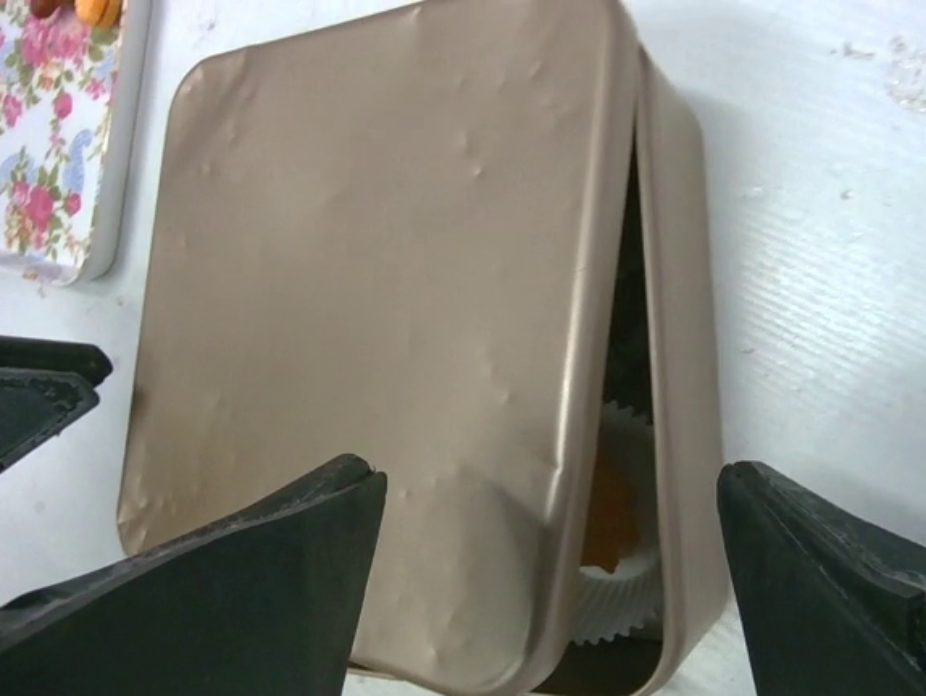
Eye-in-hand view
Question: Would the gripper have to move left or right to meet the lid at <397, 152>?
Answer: left

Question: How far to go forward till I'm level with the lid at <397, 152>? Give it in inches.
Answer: 3.5 in

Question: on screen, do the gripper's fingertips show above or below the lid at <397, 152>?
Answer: below

